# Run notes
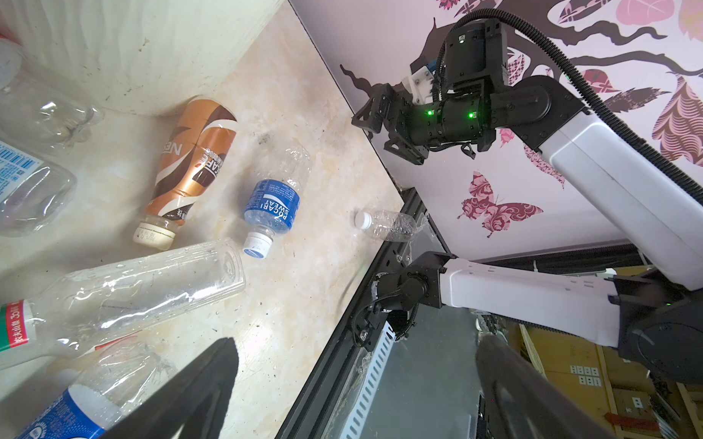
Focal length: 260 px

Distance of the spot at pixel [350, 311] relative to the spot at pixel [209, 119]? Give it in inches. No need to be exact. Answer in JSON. {"result_in": 14}
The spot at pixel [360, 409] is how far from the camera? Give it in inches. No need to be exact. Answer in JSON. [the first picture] {"result_in": 16}
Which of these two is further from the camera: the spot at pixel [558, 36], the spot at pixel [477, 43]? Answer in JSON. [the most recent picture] {"result": "spot at pixel [558, 36]"}
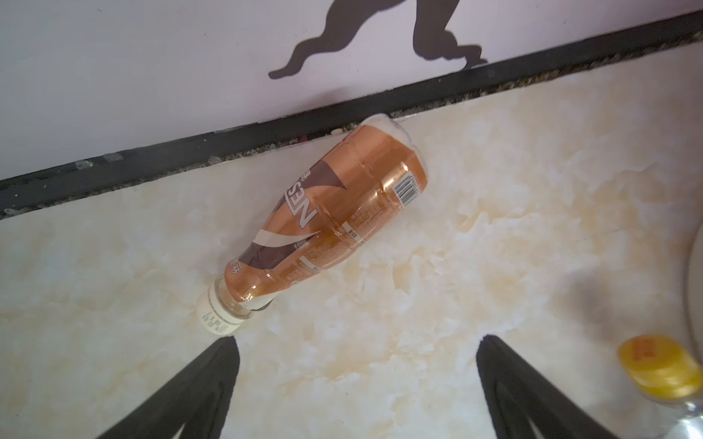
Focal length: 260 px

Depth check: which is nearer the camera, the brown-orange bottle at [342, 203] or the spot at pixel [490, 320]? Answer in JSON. {"result": "brown-orange bottle at [342, 203]"}
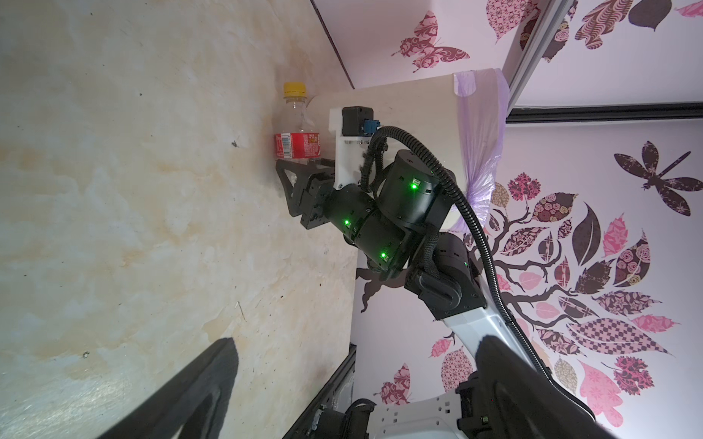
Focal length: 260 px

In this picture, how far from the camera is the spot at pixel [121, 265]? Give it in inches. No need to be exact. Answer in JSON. {"result_in": 8}
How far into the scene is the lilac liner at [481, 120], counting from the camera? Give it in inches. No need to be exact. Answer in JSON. {"result_in": 12}
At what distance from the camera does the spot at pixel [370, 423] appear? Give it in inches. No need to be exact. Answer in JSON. {"result_in": 19}
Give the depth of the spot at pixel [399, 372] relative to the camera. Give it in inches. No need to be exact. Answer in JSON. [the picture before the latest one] {"result_in": 7}
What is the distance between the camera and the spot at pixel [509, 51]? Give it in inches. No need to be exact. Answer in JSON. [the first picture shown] {"result_in": 18}
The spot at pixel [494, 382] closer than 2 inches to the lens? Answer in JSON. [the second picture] {"result": false}
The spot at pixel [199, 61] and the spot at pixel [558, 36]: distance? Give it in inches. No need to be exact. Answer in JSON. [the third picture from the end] {"result_in": 22}
